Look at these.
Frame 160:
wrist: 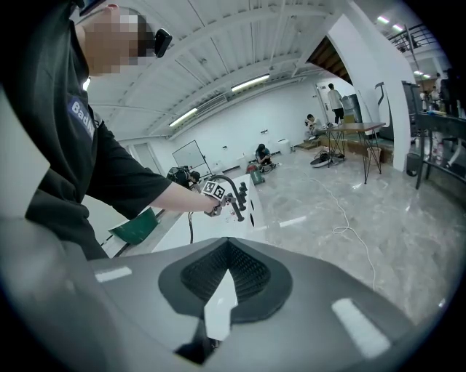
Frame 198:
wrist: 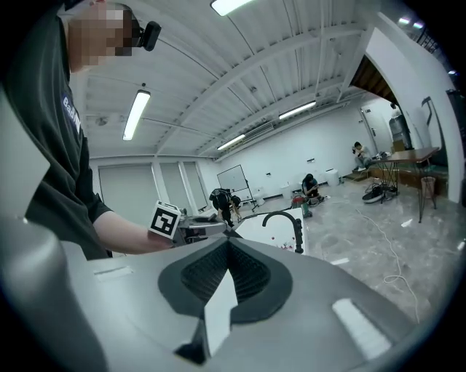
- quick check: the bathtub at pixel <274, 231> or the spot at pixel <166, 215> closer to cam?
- the spot at pixel <166, 215>
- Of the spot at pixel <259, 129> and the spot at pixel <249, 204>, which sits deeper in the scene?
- the spot at pixel <249, 204>
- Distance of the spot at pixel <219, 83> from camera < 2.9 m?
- yes
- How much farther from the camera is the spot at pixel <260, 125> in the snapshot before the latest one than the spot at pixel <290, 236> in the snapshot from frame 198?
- 2.96 m
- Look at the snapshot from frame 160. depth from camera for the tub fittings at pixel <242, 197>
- 0.86 m
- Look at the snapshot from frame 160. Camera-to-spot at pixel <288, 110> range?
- 3.64 m
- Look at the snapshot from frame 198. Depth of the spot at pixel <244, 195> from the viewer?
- 5.19 m
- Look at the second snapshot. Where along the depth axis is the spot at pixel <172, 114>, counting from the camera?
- 2.02 m
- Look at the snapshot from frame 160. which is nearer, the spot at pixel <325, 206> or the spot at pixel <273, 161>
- the spot at pixel <325, 206>
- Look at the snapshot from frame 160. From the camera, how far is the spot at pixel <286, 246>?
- 0.92 m
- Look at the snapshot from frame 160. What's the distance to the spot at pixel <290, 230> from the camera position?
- 1.07 m
